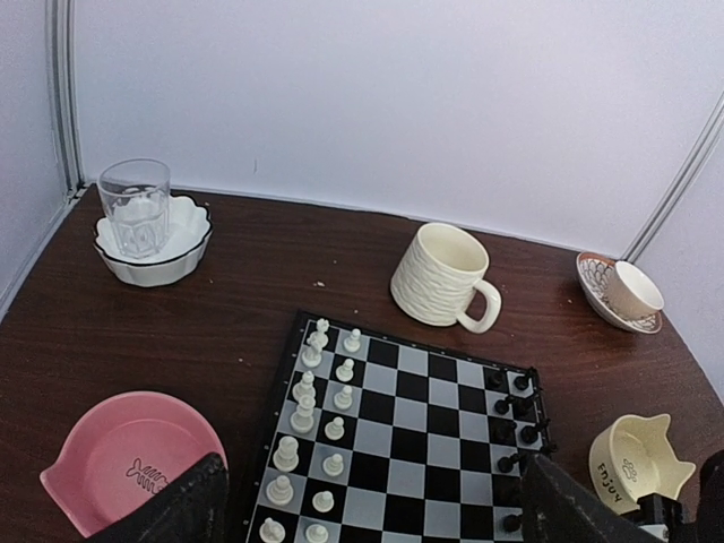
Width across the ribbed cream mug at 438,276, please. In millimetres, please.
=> About 121 millimetres across.
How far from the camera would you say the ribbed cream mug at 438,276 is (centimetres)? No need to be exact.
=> Approximately 40 centimetres.
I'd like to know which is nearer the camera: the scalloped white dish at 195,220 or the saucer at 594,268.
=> The scalloped white dish is nearer.
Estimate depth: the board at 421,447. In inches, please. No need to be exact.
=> Its depth is about 12 inches.
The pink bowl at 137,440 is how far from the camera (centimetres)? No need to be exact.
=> Around 24 centimetres.
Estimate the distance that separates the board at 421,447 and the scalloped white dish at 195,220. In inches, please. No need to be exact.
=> Best guess: 14 inches.
